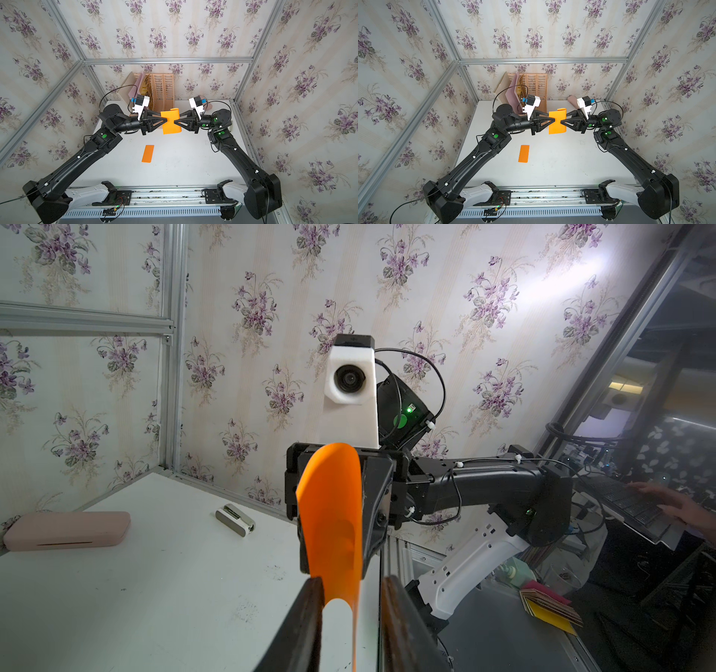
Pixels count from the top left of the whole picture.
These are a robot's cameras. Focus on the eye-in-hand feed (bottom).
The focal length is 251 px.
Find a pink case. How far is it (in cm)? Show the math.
Location: (66, 530)
Endpoints: (66, 512), (68, 548)
Size in pixels = √((68 - 66)² + (548 - 512)²) = 36 px
Physical size ≈ 7.2 cm
Depth = focal length × physical size / size in pixels = 251 × 7.2 / 36 = 50.2 cm
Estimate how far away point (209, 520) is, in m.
0.648
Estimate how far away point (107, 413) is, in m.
0.594
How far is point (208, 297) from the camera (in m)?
0.661
